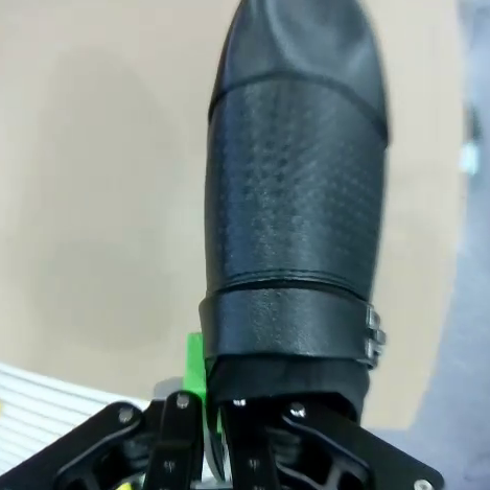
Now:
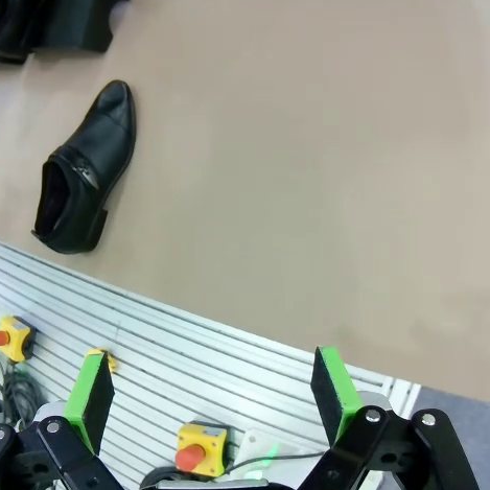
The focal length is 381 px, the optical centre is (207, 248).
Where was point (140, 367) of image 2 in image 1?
[23, 406]
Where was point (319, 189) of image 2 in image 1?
[164, 217]
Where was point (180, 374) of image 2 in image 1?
[64, 410]
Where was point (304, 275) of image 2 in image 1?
[162, 327]
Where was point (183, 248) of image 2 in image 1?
[17, 305]
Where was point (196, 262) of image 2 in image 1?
[36, 321]
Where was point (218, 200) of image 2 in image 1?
[43, 242]
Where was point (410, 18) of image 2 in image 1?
out of view
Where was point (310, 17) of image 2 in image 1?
out of view
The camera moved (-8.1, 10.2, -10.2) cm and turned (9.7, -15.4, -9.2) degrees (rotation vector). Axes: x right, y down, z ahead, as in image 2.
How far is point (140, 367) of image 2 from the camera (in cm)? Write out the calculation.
In image 1: (23, 406)
Lens distortion: too large to triangulate
Depth: about 67.6 cm
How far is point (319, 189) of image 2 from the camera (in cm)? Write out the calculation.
In image 1: (164, 217)
Lens distortion: small
Without the rotation = (164, 217) rotated by (-9.7, 15.4, 9.2) degrees = (267, 284)
Shift in y = 284 - 189 = 95 px
Pixels from centre = 284 - 248 = 36 px
Depth = (focal length * move down - pixels from centre * move ahead) / shift = (381 * 10.2 - 36 * (-10.2)) / 95 = (3886.2 - (-367.2)) / 95 = 4253.4 / 95 = 44.8 cm
